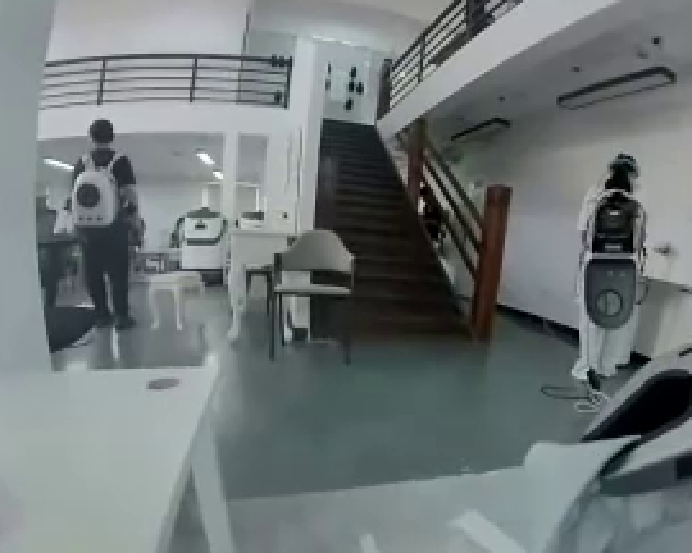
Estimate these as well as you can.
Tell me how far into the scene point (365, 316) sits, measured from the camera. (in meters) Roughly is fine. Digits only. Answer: 3.18
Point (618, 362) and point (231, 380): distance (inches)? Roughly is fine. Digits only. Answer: 106
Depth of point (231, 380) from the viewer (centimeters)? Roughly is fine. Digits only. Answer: 202
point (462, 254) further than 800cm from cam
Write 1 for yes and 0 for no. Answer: 0
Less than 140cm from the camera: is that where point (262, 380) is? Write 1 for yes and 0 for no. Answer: 0
